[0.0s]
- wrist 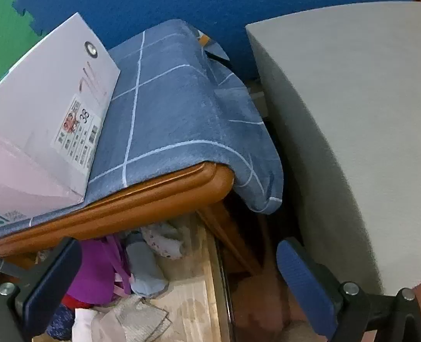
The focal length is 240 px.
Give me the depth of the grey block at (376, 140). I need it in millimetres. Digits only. 158
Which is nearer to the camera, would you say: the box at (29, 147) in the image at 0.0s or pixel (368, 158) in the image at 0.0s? box at (29, 147) in the image at 0.0s
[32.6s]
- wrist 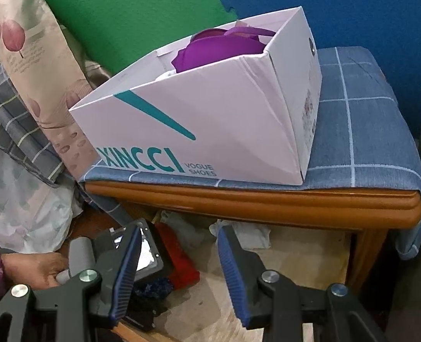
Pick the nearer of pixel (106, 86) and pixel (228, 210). pixel (228, 210)
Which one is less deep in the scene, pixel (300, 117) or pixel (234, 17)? pixel (300, 117)
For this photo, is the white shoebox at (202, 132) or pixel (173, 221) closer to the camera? white shoebox at (202, 132)
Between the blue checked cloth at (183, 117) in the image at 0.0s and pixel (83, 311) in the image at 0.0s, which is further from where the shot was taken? pixel (83, 311) in the image at 0.0s
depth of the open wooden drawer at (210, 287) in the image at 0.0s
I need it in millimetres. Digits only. 260
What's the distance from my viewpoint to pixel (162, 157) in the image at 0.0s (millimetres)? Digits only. 171
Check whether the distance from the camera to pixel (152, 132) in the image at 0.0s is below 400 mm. Yes.
